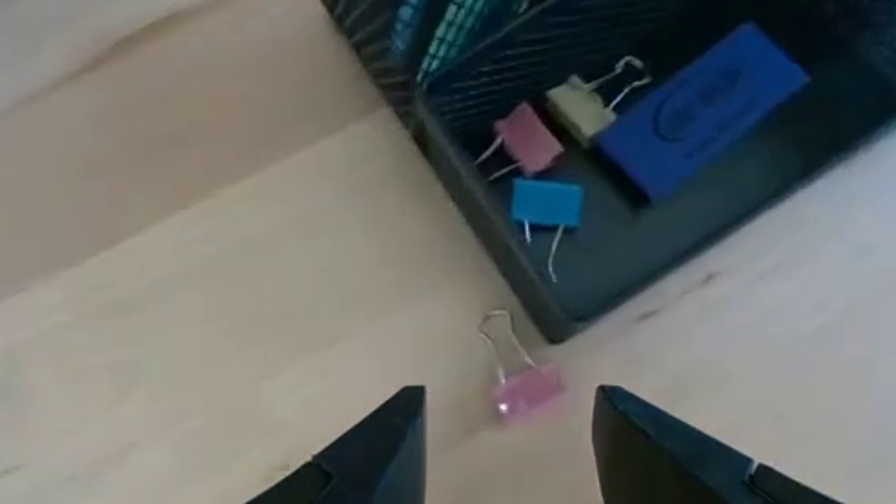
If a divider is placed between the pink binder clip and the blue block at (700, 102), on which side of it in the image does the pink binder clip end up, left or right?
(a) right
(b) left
(b)
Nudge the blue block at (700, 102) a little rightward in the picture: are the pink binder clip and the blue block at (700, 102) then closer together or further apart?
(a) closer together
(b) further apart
(b)
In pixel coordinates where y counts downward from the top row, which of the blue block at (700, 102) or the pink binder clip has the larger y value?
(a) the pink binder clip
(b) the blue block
(a)
